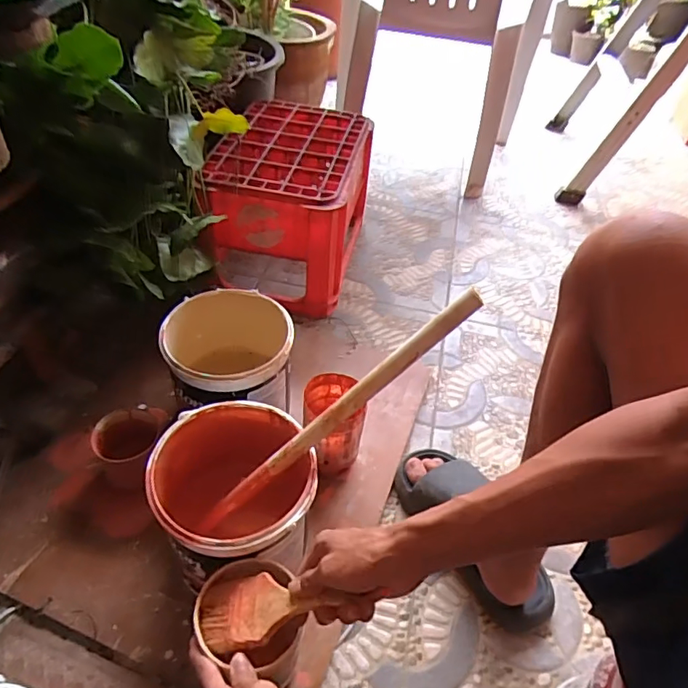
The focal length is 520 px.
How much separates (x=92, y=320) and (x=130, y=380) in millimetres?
145

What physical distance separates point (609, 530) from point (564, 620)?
0.373 m

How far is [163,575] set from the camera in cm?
65.8

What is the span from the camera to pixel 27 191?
2.258ft

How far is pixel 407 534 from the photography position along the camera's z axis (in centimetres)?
43.3

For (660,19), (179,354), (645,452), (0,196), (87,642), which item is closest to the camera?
(645,452)

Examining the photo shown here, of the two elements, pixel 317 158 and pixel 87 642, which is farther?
pixel 317 158

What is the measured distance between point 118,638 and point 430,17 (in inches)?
53.43

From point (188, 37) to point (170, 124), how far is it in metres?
0.129

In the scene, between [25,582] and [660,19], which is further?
[660,19]

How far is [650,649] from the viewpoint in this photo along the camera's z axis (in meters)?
0.394

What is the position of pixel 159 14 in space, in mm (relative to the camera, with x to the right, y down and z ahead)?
(-251, -447, 708)

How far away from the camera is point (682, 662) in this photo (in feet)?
1.222

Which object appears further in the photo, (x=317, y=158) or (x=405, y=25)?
(x=405, y=25)

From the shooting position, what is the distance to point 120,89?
66.2cm

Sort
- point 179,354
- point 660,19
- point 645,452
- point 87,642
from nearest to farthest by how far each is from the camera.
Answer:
point 645,452, point 87,642, point 179,354, point 660,19

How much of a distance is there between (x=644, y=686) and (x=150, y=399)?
71.2cm

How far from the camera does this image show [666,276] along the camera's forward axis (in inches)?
16.48

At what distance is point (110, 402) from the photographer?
0.828 m

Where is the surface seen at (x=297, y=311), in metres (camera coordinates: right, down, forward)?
(-0.091, -0.064, 1.024)

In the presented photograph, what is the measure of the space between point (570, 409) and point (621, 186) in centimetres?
134.0

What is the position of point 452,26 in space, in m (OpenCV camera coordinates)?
(0.268, -0.781, 1.281)

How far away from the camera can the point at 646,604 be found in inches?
16.13
